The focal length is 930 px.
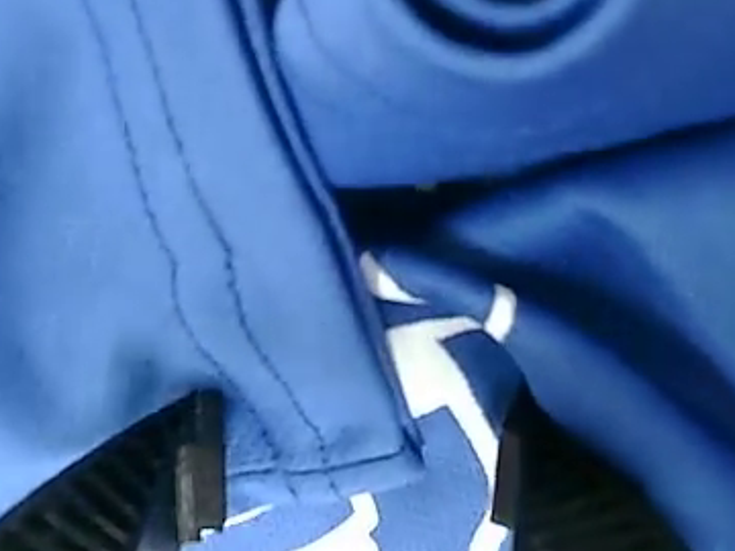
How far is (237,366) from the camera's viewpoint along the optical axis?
123 millimetres

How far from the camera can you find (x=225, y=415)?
12.6 centimetres

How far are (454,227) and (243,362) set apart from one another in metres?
0.033

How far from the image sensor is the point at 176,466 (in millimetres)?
113

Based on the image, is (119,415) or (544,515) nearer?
(544,515)

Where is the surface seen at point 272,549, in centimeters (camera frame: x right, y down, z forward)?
(-1.4, 4.0, 13.7)

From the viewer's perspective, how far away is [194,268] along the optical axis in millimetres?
119

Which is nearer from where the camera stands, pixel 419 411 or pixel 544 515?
pixel 544 515

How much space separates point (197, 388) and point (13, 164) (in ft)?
0.128

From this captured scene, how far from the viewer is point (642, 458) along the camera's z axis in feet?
0.377

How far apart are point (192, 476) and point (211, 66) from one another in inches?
1.99

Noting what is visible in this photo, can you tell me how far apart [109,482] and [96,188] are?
3.9 cm

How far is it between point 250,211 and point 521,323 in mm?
36

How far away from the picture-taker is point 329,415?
0.124 metres

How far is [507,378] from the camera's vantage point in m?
0.124

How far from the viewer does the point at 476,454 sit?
0.128 meters

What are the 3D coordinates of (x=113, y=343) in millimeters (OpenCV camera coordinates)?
(-35, 10, 126)

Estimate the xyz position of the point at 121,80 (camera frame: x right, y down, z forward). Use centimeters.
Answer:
(-3.1, -2.4, 11.3)

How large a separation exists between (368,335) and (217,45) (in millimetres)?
41

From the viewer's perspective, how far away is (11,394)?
129 mm
